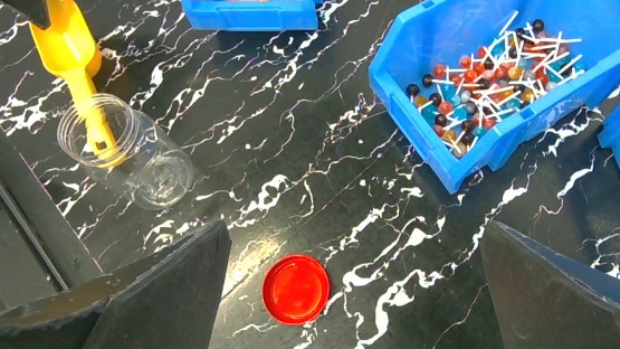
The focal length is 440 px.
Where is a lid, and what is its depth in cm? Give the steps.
Pixel: (296, 285)
Edge pixels: (296, 255), (296, 323)
Apparent size = 323 - 255 = 68 px
Actual size ≈ 6.4 cm
Distance from the camera = focal length * actual size / apparent size = 440 * 6.4 / 68 = 41.4 cm
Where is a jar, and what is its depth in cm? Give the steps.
Pixel: (140, 163)
Edge pixels: (79, 107), (177, 201)
Apparent size = sqrt((177 - 79)^2 + (201 - 107)^2) = 136 px
Actual size ≈ 13.0 cm
Distance from the camera = focal length * actual size / apparent size = 440 * 13.0 / 136 = 42.1 cm
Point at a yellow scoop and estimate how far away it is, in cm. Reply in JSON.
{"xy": [68, 50], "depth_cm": 49.7}
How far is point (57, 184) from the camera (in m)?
0.49
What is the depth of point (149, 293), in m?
0.09
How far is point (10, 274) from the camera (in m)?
0.45
